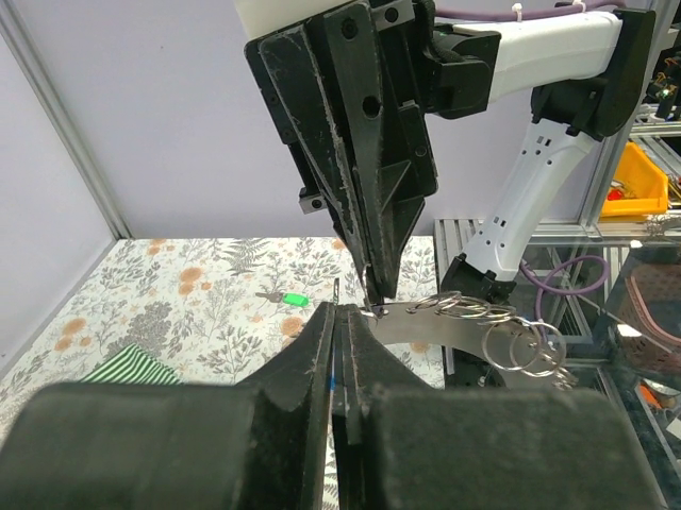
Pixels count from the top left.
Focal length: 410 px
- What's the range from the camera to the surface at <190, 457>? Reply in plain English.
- Looks like 30 mm.
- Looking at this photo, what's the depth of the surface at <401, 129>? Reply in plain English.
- Looks like 204 mm.
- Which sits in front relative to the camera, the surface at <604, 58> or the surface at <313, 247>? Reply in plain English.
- The surface at <604, 58> is in front.
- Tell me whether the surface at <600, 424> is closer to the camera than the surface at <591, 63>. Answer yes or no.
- yes
